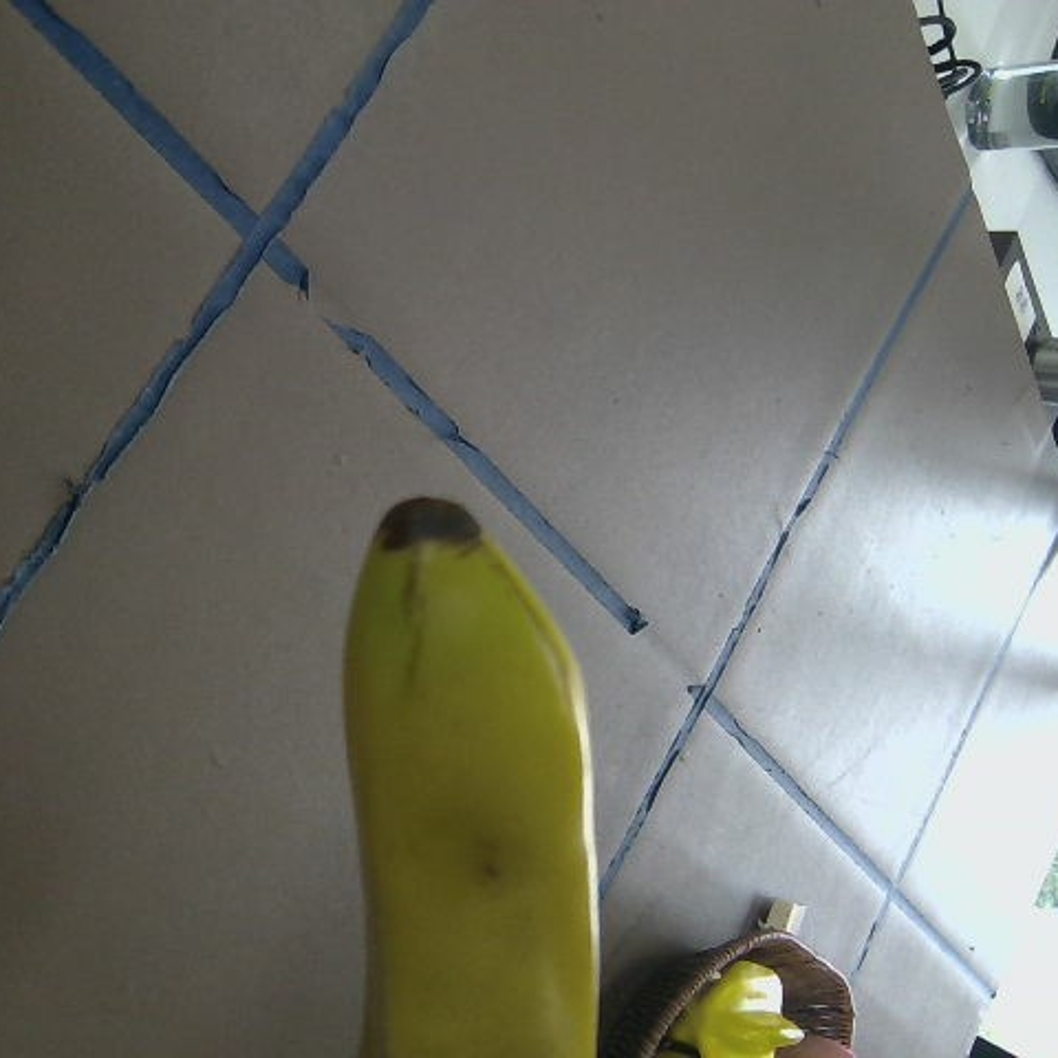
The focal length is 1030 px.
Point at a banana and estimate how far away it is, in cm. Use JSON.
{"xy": [461, 682], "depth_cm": 14.4}
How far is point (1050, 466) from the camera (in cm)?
88.6
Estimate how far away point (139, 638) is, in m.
0.361
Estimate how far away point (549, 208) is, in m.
0.444
